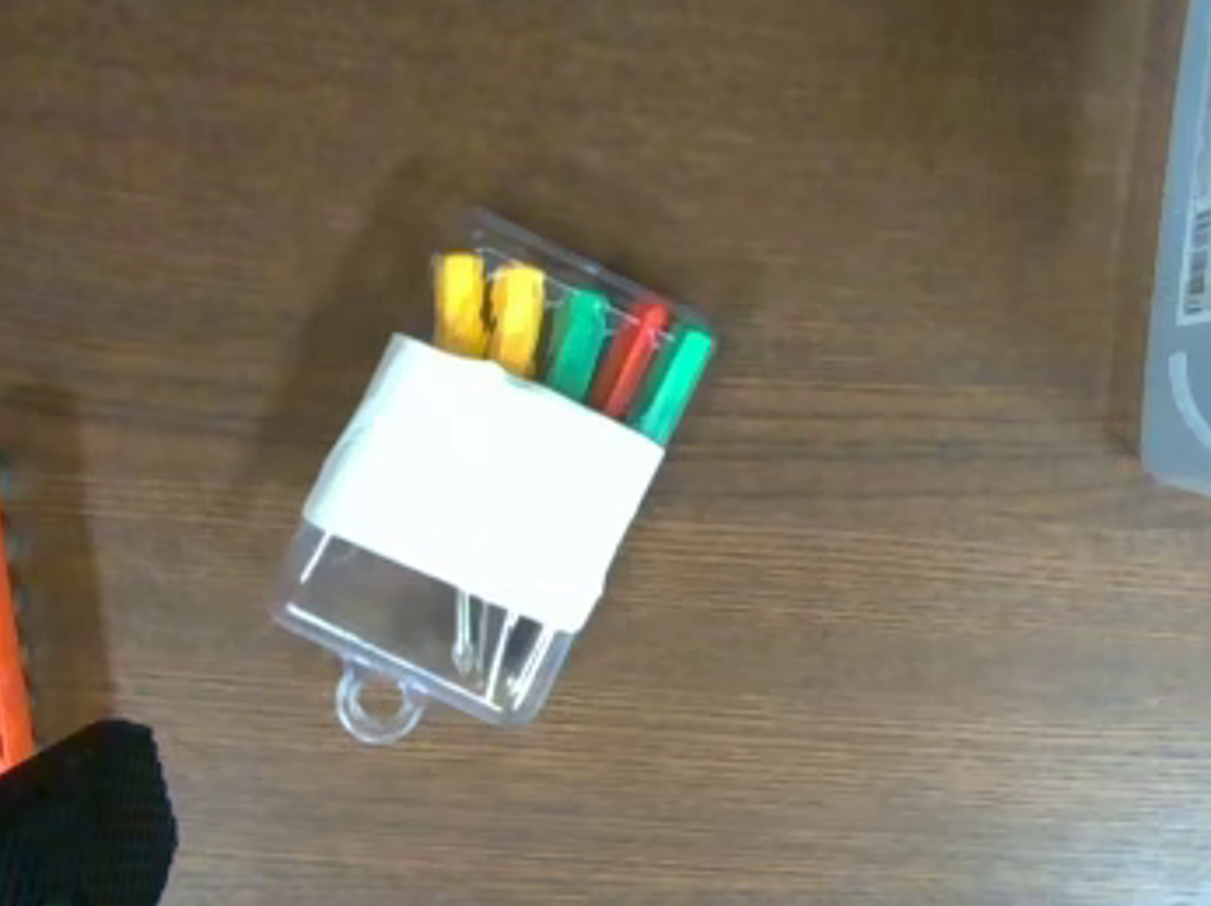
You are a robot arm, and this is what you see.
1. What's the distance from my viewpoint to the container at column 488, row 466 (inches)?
10.4in
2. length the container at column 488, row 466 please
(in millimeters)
135mm
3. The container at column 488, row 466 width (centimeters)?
6.8cm
